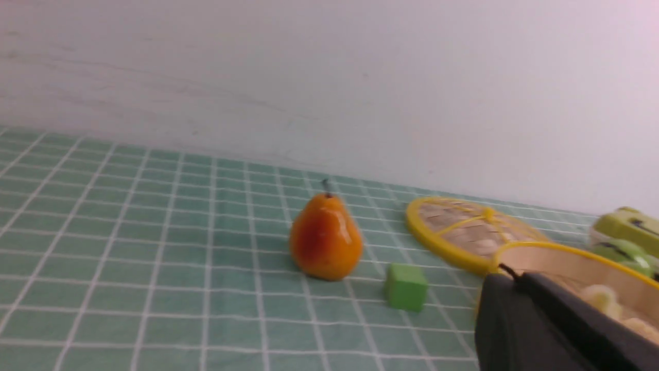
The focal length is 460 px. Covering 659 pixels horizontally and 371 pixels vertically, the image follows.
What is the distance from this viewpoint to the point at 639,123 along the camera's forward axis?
0.705 metres

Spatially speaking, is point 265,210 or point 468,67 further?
point 468,67

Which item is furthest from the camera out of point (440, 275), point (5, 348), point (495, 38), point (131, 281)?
point (495, 38)

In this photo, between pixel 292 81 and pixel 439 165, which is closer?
pixel 292 81

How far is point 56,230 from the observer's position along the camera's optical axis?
0.383 meters

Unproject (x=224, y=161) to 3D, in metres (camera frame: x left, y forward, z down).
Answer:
(0.142, 0.611, -0.040)

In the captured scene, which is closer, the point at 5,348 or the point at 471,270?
the point at 5,348

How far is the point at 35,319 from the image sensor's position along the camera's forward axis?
0.949ft

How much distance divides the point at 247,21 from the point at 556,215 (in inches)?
20.90

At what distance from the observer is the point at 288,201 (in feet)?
1.769

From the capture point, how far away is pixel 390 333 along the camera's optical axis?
356 millimetres

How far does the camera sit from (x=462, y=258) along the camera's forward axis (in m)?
0.481

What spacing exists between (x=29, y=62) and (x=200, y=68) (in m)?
0.183

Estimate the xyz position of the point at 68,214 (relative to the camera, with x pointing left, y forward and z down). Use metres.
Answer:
(0.231, 0.408, 0.020)

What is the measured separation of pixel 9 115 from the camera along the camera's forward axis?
536mm

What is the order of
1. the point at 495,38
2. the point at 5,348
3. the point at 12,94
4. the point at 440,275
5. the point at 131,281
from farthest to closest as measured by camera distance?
the point at 495,38
the point at 12,94
the point at 440,275
the point at 131,281
the point at 5,348

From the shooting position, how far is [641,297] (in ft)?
1.649

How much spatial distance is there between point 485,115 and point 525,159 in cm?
10.2

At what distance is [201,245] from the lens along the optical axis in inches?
16.12

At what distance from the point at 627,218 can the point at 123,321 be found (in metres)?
0.602

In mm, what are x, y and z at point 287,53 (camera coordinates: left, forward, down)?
(56, 566, -167)

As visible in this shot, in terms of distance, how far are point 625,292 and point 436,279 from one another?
23.3 centimetres

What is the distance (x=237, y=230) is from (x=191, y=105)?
0.205 metres
